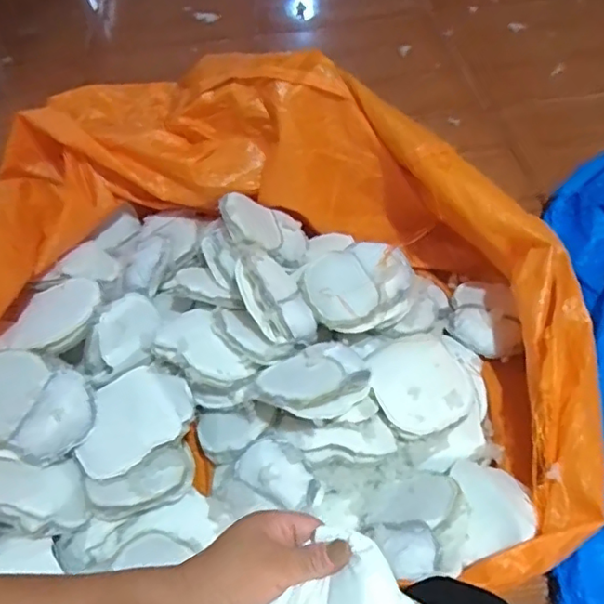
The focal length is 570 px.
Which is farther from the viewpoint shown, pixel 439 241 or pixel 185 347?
pixel 439 241

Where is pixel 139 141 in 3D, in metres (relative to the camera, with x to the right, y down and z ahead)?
(-0.289, -0.286, 1.015)

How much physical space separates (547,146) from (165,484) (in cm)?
112.0

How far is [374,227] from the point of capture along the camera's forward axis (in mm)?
1090

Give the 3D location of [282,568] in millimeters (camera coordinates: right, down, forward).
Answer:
(-14, 181, 386)

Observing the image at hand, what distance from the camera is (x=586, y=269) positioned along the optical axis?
1.128 metres

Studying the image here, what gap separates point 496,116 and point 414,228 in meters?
0.546

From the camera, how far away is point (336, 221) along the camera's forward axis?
1089 millimetres

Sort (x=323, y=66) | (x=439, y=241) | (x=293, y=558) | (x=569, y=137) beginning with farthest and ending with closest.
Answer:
(x=569, y=137), (x=439, y=241), (x=323, y=66), (x=293, y=558)

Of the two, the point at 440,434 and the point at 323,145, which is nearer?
the point at 440,434

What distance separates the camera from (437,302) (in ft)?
3.318

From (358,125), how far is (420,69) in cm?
76.8

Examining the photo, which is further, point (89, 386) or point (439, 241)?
point (439, 241)

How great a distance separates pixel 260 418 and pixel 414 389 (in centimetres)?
24.1

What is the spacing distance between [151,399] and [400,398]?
0.369 metres

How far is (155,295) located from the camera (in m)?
1.054

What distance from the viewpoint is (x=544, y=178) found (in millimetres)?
1288

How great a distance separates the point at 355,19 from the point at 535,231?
137.2cm

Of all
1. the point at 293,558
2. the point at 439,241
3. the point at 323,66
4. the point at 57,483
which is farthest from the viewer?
the point at 439,241

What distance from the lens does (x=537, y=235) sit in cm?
86.5

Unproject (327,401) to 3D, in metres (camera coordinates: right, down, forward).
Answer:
(0.035, 0.139, 0.790)

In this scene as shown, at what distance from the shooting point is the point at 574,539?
0.674m

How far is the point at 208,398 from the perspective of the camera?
0.886 metres
